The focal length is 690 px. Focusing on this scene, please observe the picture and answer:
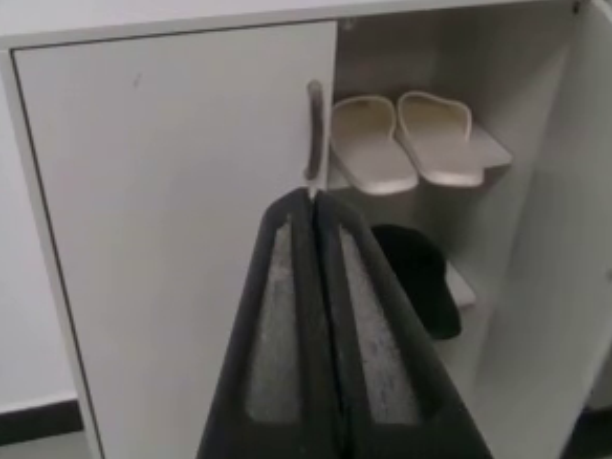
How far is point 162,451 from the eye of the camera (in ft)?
2.46

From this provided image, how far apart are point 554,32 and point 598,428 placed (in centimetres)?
66.9

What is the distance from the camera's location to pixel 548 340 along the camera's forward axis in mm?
760

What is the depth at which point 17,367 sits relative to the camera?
98.7 cm

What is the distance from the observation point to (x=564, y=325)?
72.6 cm

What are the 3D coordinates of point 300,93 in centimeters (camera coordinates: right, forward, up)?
(-0.6, 54.6, 10.8)

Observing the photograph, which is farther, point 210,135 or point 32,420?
point 32,420

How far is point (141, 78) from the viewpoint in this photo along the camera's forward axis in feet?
1.60

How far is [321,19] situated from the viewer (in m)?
0.52

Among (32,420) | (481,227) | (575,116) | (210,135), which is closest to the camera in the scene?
(210,135)

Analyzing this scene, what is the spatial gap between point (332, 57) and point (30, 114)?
0.23 meters

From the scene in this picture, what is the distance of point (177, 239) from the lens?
58.4cm

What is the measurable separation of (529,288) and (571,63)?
25.7 centimetres

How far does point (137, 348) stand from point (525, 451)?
19.41 inches

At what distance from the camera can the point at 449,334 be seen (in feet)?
2.68

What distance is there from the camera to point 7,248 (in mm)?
863

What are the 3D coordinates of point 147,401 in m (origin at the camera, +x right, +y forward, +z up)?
(-0.165, 0.693, -0.178)

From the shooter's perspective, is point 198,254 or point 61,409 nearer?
point 198,254

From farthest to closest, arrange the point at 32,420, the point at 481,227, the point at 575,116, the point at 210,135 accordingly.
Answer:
1. the point at 32,420
2. the point at 481,227
3. the point at 575,116
4. the point at 210,135

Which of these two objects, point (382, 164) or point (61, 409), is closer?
point (382, 164)

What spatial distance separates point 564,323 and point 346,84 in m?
0.39

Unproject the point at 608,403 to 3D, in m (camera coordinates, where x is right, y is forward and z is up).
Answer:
(0.423, 0.986, -0.245)

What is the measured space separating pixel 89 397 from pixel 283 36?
0.39 metres
